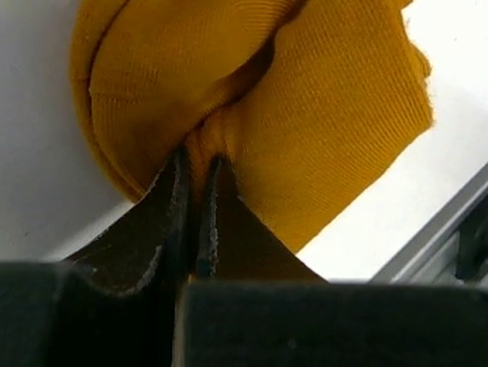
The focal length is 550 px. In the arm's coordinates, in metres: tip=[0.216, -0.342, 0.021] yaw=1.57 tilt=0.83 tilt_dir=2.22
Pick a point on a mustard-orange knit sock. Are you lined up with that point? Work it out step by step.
Mustard-orange knit sock: at (224, 41)
Going straight down, the gripper lands at: (172, 148)
Gap right in the picture ≈ 0.003 m
Gap up in the picture ≈ 0.036 m
Picture right, in the arm's axes = (cos(yaw), sin(yaw)) = (cos(1.57), sin(1.57)) = (0.001, 1.000)
Picture up, in the arm's axes = (-sin(yaw), cos(yaw)) = (-1.000, 0.001)
Move = gap right · picture right + gap up · picture up = 0.003 · (0.001, 1.000) + 0.036 · (-1.000, 0.001) = (-0.036, 0.003) m
Goal = tip + move = (0.216, -0.342) + (-0.036, 0.003) = (0.180, -0.339) m
Distance to move = √((-0.036)² + 0.003²) = 0.036 m
Lined up (within 0.02 m)? 0.036 ≥ 0.02, so no
